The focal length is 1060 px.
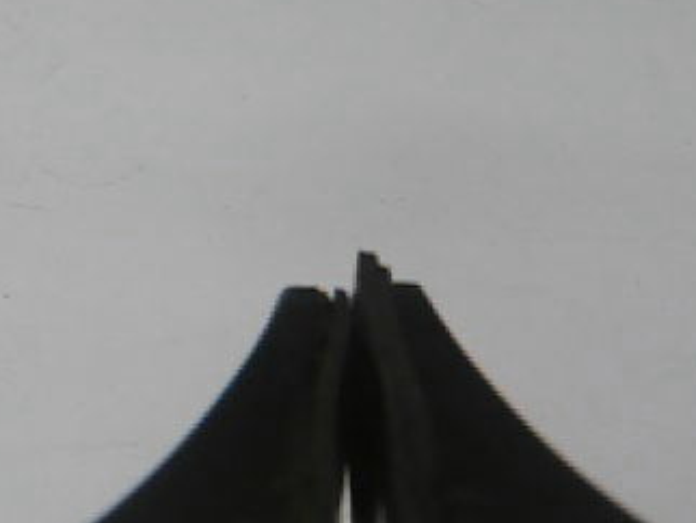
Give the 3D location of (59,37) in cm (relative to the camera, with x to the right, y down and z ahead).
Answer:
(-11.3, -8.7, 40.6)

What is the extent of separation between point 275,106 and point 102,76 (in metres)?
0.067

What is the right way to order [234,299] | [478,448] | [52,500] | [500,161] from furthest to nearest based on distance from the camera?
[500,161], [234,299], [52,500], [478,448]

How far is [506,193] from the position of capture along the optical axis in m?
0.385

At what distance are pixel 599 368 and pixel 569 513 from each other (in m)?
0.287

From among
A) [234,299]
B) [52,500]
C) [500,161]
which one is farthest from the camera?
[500,161]

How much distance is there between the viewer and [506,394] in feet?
1.130

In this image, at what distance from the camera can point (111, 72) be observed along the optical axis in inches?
15.73

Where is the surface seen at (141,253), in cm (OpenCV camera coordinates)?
(-7.0, -0.3, 36.1)

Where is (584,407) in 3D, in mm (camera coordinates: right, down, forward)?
(74, 45, 344)

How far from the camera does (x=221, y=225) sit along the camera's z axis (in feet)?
1.209

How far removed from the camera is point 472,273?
0.367 metres

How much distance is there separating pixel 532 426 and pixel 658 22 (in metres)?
0.193

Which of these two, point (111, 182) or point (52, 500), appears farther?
point (111, 182)

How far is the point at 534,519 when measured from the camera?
0.072 metres

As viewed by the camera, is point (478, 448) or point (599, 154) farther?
point (599, 154)

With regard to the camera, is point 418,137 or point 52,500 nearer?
point 52,500

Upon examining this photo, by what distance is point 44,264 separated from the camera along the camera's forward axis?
1.165ft

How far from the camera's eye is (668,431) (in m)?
0.343

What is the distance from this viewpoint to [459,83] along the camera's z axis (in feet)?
1.347

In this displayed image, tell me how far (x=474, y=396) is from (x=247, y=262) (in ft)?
0.897

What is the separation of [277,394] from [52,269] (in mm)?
277

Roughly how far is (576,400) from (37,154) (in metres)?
0.202
